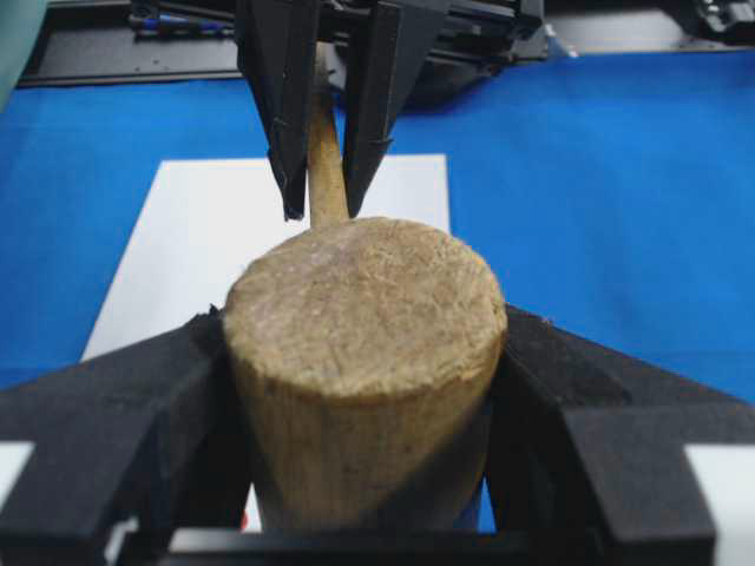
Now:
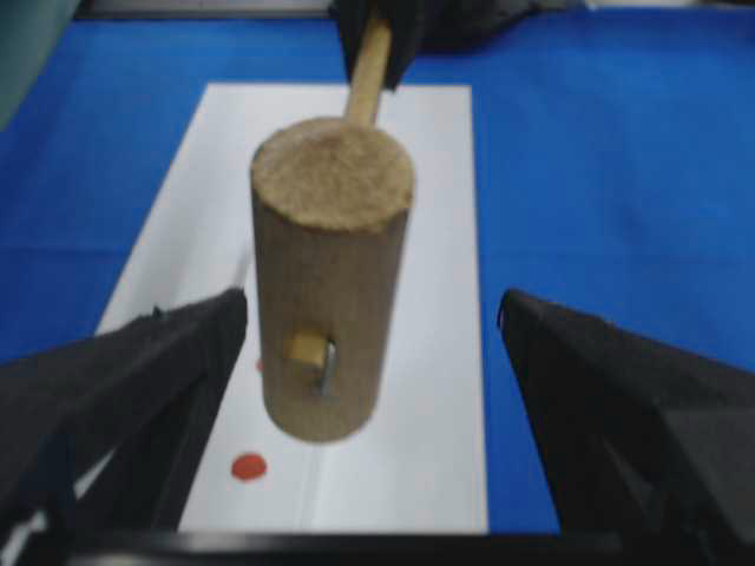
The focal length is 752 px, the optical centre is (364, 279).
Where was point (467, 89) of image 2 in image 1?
[441, 159]
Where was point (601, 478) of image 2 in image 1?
on the gripper
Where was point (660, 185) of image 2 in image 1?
[657, 263]
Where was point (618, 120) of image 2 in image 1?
[607, 186]
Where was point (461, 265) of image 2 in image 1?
hidden
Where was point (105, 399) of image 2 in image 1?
on the gripper
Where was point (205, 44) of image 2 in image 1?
[159, 111]
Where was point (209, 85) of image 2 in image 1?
[163, 162]
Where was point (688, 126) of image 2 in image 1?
[682, 190]
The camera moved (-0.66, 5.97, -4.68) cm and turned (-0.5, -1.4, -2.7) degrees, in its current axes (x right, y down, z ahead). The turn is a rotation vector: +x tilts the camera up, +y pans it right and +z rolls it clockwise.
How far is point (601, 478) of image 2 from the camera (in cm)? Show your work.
Match in image 1: it moves with the camera, so can't triangulate
Estimated depth ≈ 12.7 cm
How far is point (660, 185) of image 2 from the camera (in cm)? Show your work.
Match in image 1: (657, 263)
Lens distortion: small
Without the rotation = (657, 263) rotated by (0.5, 1.4, 2.7) degrees = (679, 271)
Shift in y = 271 - 185 = 86 px
Pixels from centre = 271 - 279 = -8 px
Depth = (focal length · move down - pixels from centre · move ahead) / shift = (752 · 5.97 - (-8) · (-4.68)) / 86 = (4489.44 - 37.44) / 86 = 4452 / 86 = 51.8 cm
